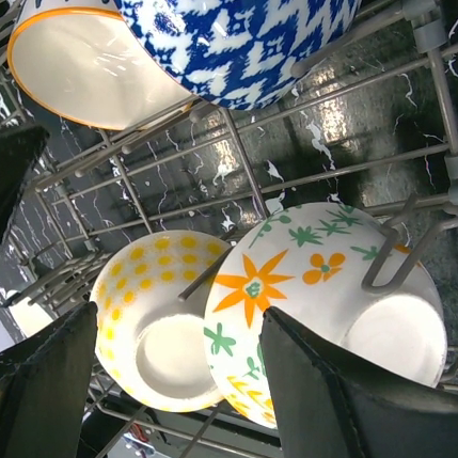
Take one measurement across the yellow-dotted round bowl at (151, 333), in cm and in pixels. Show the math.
Actual size ≈ 10.3 cm
Edge pixels: (153, 407), (161, 233)
Size in pixels = √((161 − 153)² + (407 − 233)²) = 174 px
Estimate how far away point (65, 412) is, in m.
0.109
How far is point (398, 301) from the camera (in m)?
0.160
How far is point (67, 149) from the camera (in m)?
0.413
